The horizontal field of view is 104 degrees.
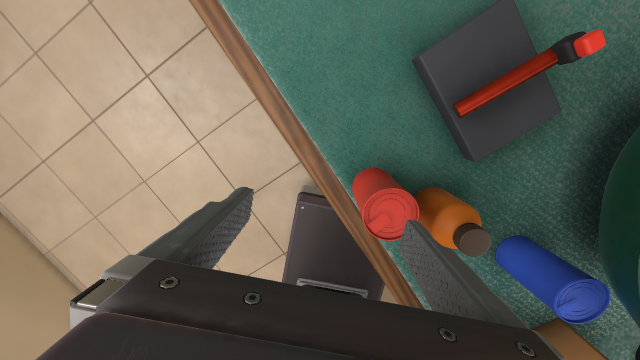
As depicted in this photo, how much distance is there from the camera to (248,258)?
4.022 ft

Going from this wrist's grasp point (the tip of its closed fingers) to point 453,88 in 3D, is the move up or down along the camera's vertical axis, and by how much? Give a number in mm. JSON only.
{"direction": "up", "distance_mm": 143}

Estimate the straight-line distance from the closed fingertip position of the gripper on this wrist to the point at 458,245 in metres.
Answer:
0.176

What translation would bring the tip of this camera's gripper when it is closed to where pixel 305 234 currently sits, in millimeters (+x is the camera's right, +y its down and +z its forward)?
(-58, 170, 740)

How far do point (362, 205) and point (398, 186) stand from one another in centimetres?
4.5

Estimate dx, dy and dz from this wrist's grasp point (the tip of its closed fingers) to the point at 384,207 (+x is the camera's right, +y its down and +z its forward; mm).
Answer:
(65, 2, 93)

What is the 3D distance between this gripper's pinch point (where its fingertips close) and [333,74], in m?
0.235

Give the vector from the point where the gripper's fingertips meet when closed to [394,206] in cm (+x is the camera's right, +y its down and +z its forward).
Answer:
(7.6, 0.0, 9.3)

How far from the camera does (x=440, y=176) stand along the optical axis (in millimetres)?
375

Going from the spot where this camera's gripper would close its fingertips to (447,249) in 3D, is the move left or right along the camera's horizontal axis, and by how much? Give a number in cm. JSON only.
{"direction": "right", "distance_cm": 6.6}

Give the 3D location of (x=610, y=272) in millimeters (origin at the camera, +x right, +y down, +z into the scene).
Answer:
(336, 107, 292)

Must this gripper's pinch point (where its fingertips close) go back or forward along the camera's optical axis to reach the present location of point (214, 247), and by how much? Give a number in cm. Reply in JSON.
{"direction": "back", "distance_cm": 6.5}

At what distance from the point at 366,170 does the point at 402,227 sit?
0.112 metres

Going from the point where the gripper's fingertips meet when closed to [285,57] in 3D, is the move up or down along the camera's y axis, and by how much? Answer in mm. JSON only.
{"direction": "up", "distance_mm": 193}

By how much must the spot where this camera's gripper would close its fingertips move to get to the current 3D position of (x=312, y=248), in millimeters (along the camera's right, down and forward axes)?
(-33, 225, 753)

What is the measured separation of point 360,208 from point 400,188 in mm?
51

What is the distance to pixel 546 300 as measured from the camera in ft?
1.023

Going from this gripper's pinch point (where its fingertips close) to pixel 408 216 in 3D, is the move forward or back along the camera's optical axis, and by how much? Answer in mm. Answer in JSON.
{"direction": "forward", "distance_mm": 95}

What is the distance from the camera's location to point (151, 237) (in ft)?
3.968

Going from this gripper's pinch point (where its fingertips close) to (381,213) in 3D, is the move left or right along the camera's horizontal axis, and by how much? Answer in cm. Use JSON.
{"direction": "right", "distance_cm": 6.2}
